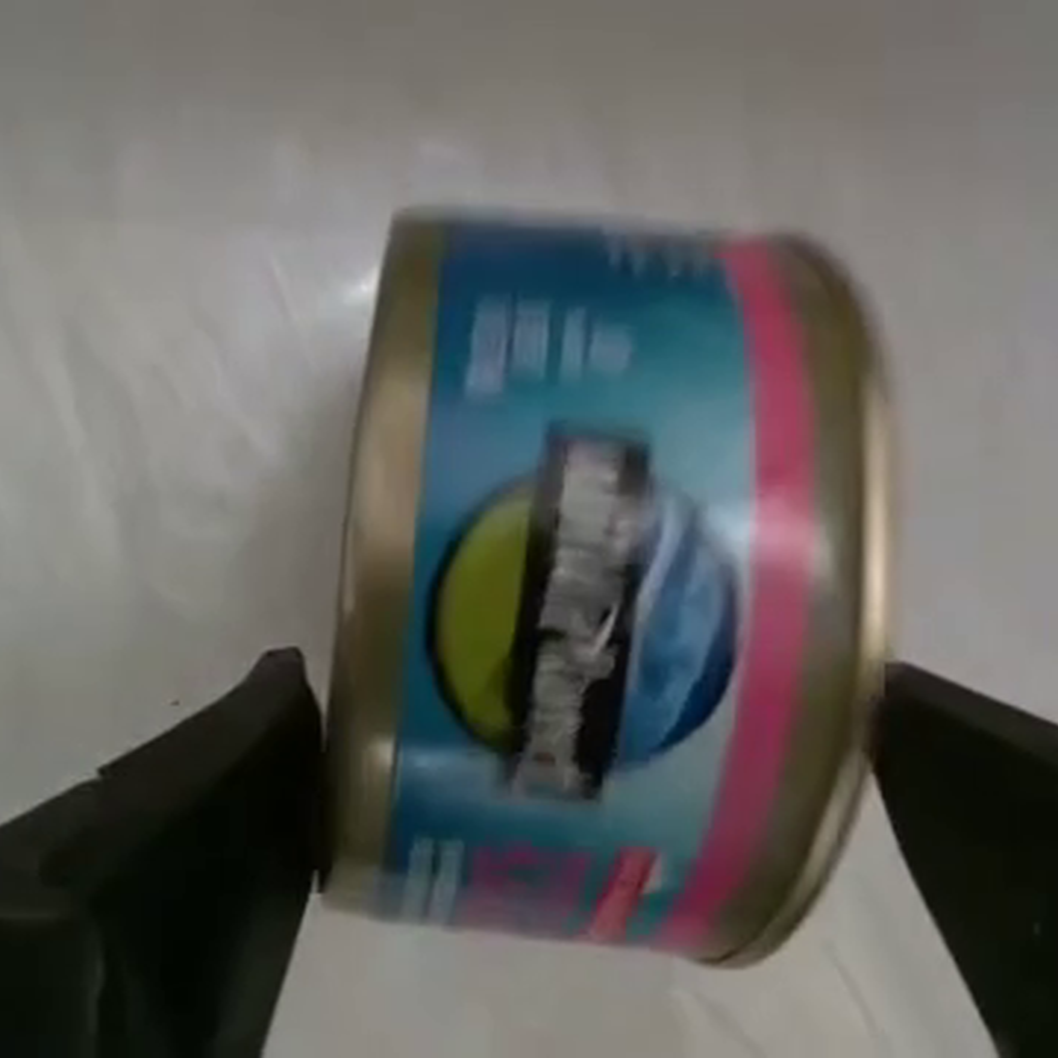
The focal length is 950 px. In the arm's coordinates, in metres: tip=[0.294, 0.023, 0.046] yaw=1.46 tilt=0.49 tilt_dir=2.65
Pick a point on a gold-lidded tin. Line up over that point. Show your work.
Gold-lidded tin: pixel (609, 656)
Going straight down, the gripper lands at: (613, 693)
Error right in the image ≈ -0.009 m
Error up in the image ≈ 0.005 m
Image right, in the arm's axes = (cos(yaw), sin(yaw)) = (cos(1.46), sin(1.46)) = (0.111, 0.994)
Image up, in the arm's axes = (-sin(yaw), cos(yaw)) = (-0.994, 0.111)
Move = error right × image right + error up × image up = -0.009 × (0.111, 0.994) + 0.005 × (-0.994, 0.111) = (-0.006, -0.008) m
Target = tip + move = (0.294, 0.023) + (-0.006, -0.008) = (0.288, 0.015) m
Distance to move = √((-0.006)² + (-0.008)²) = 0.010 m
Lined up already (within 0.02 m)? 0.010 < 0.02, so yes
